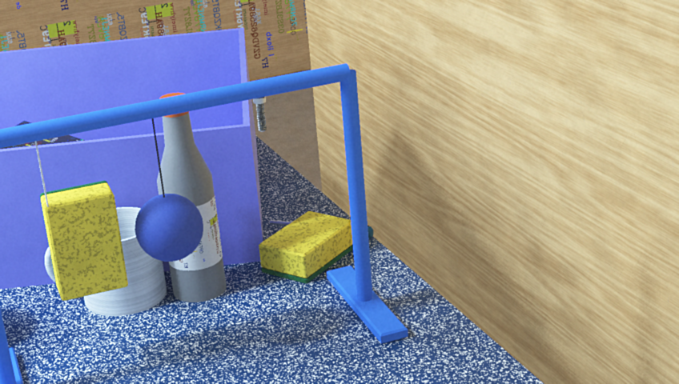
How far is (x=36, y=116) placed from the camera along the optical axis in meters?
1.766

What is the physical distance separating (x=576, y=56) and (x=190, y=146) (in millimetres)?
480

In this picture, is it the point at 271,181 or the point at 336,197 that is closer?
the point at 271,181

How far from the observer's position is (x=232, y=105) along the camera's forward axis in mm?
1785

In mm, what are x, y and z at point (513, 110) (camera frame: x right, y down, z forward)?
(231, -108, 1640)

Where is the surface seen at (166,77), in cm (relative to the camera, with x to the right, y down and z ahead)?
(-24.7, -16.4, 176.0)

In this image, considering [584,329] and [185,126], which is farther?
[584,329]

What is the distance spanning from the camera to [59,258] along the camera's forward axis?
118.3 centimetres

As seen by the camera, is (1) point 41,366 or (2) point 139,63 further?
(2) point 139,63

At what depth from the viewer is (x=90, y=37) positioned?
14.522 feet

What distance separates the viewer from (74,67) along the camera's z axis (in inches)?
68.60

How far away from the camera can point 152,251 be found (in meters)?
1.195

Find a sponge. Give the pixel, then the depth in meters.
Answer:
[84, 240], 1.186 meters

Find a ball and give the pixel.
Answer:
(169,227)

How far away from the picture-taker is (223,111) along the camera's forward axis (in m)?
1.788

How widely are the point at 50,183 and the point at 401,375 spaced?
1.536 ft

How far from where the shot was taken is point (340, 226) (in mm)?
1435

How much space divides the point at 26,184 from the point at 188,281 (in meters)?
0.216

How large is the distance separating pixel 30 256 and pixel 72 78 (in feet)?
1.319
